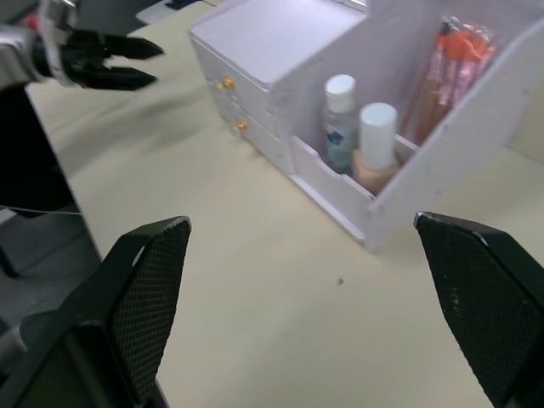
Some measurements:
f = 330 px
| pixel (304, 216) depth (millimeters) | 330 |
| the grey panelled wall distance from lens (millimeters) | not found |
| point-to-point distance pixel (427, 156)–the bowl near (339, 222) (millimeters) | no bowl visible |
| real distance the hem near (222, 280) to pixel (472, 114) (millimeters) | no hem in this image |
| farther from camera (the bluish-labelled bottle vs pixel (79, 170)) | pixel (79, 170) |
